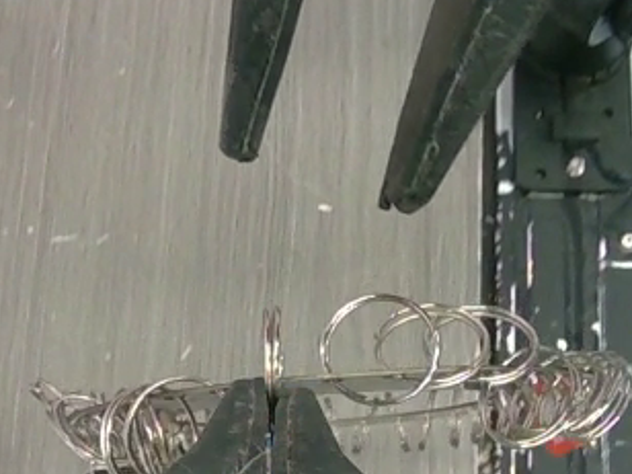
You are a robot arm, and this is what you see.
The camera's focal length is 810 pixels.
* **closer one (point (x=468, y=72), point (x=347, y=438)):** Point (x=468, y=72).
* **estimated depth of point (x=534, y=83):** 511 mm.
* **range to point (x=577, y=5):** 408 mm.
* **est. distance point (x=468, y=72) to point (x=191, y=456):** 62 mm.
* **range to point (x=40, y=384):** 473 mm.
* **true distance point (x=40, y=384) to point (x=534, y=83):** 354 mm.
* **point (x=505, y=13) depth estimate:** 106 mm.
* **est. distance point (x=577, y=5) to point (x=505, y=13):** 330 mm.
